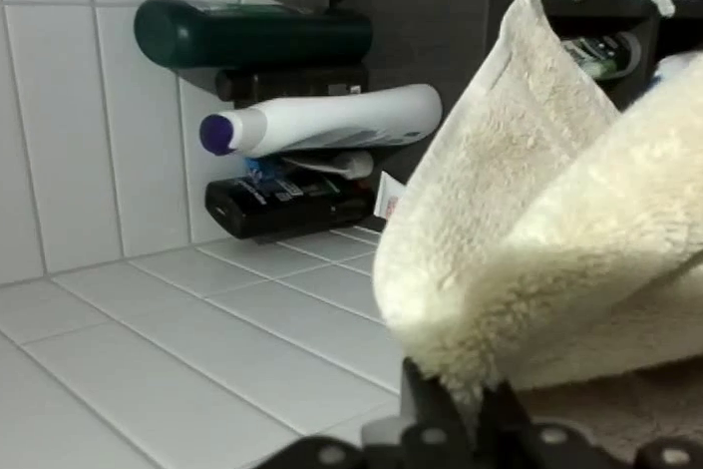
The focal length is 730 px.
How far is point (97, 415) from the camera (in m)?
0.41
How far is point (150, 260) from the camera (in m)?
0.68
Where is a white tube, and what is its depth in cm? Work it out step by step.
Location: (377, 119)
Edge pixels: (318, 97), (323, 147)
Apparent size = √((323 - 318)² + (147 - 97)²) = 50 px
Physical size ≈ 4.3 cm
Depth = focal length × physical size / apparent size = 730 × 4.3 / 50 = 62.8 cm
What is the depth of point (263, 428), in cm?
39.9
